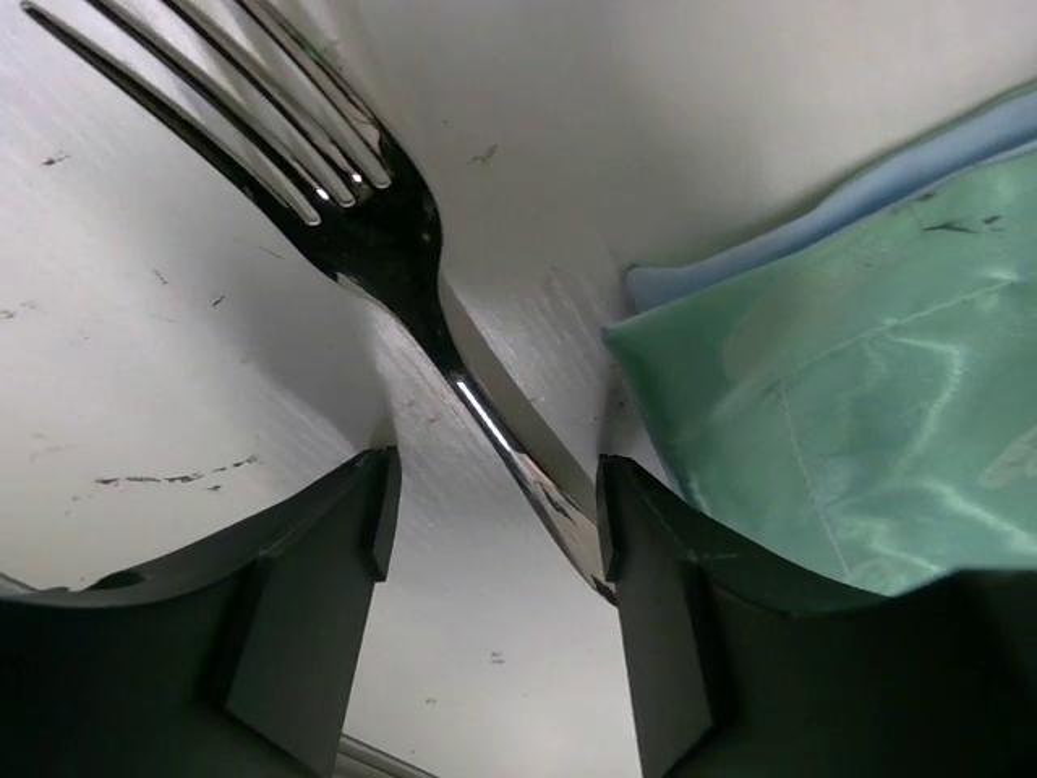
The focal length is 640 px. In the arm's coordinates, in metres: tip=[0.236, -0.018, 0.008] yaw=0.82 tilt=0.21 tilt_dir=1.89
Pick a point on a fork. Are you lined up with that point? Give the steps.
Fork: at (350, 201)
Spot straight below the gripper: (492, 460)
Offset right in the picture ≈ -0.023 m
Offset up in the picture ≈ 0.065 m
Picture right, in the arm's axes = (cos(yaw), sin(yaw)) = (cos(0.82), sin(0.82)) = (0.682, 0.731)
Picture up, in the arm's axes = (-sin(yaw), cos(yaw)) = (-0.731, 0.682)
Move = offset right × picture right + offset up × picture up = -0.023 × (0.682, 0.731) + 0.065 × (-0.731, 0.682) = (-0.063, 0.028) m
Target = tip + move = (0.236, -0.018) + (-0.063, 0.028) = (0.173, 0.010) m
Length of the move = √((-0.063)² + 0.028²) = 0.069 m
Lined up (within 0.02 m)? 0.069 ≥ 0.02, so no
